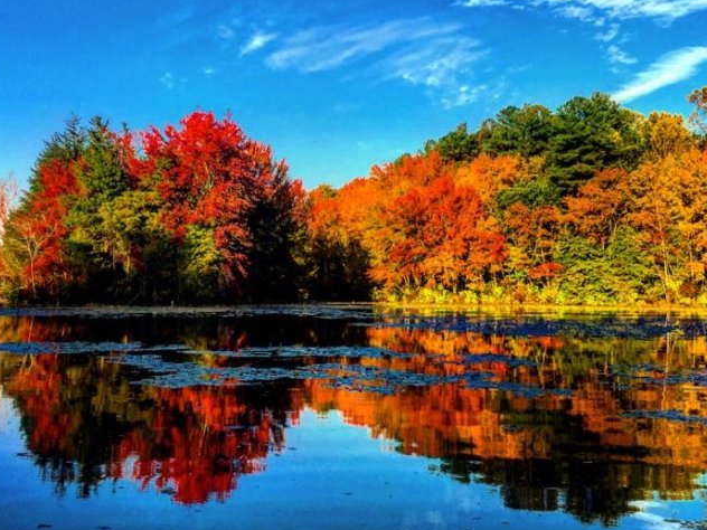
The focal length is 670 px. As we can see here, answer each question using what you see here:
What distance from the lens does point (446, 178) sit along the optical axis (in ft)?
172

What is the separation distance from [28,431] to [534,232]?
4670 cm

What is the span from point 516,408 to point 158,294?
131 ft

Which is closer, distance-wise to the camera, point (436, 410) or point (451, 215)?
point (436, 410)

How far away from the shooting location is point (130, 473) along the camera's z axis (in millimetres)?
7149

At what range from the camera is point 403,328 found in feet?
93.5

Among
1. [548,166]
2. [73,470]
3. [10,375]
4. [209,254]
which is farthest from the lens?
[548,166]

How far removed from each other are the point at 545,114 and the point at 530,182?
18069 millimetres

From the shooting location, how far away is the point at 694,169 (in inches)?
1854

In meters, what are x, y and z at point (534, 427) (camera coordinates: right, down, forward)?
(2.53, 2.28, 9.75)

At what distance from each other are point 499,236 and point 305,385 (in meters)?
40.1

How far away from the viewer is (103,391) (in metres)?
11.8

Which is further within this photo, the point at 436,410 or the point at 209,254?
the point at 209,254

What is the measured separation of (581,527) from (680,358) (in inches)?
554

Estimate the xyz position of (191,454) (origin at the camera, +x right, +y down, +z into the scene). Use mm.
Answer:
(-1906, 2226, 7974)

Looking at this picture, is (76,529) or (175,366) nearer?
(76,529)

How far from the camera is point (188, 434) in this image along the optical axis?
8.90m

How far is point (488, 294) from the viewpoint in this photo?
53821 mm

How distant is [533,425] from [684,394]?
178 inches

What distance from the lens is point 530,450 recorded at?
8.50 metres

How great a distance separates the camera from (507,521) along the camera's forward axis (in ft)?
19.8

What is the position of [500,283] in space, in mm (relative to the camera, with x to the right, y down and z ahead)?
(11640, 1424, 54331)

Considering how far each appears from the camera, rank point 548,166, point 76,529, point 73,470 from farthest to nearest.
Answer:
point 548,166
point 73,470
point 76,529
